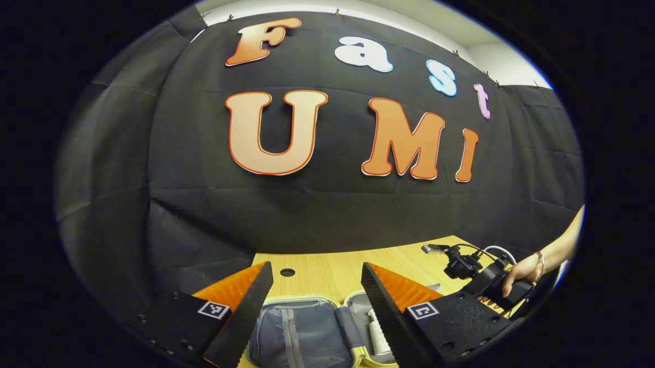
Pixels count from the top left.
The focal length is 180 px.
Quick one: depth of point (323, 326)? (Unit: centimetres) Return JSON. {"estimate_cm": 31.1}
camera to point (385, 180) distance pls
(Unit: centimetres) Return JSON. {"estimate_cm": 68.1}
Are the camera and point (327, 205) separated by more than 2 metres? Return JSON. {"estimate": false}
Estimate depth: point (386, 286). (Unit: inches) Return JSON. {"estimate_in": 4.1}
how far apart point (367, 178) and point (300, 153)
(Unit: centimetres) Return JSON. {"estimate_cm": 26.7}
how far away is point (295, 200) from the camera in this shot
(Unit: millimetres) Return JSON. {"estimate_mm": 646}
